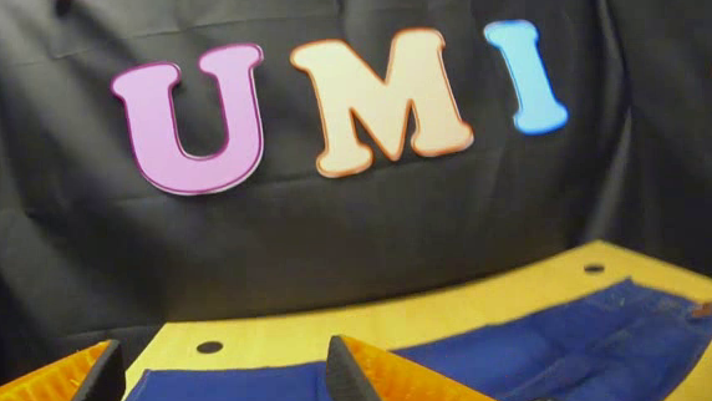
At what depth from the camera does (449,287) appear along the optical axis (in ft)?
3.03

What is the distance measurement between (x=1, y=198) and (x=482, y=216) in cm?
111.9

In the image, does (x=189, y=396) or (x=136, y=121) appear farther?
(x=136, y=121)

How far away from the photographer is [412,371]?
130 mm

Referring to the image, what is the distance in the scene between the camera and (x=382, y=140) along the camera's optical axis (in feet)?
2.64

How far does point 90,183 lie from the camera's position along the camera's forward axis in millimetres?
688

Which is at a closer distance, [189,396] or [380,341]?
[189,396]

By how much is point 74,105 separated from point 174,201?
335 mm

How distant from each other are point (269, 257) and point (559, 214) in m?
0.73

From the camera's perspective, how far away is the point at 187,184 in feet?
2.41

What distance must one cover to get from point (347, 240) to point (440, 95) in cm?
39.9

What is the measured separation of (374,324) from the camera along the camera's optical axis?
0.79 m

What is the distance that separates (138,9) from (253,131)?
0.43m

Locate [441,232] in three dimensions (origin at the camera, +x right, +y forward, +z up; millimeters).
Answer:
(191, 865, -79)

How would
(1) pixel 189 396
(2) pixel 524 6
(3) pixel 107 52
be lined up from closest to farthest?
(1) pixel 189 396 < (3) pixel 107 52 < (2) pixel 524 6

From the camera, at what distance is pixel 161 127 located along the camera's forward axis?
0.71 m

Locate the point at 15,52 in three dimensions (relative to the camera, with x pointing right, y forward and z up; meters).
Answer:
(-0.774, 0.621, 0.405)

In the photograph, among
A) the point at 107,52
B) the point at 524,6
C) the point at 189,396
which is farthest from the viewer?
the point at 524,6

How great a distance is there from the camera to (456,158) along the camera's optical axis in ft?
2.78

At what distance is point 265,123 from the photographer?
0.76 m

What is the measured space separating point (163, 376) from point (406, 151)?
679 mm

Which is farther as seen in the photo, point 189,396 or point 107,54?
point 107,54

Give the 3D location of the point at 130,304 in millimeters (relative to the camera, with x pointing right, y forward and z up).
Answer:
(-515, 805, -295)
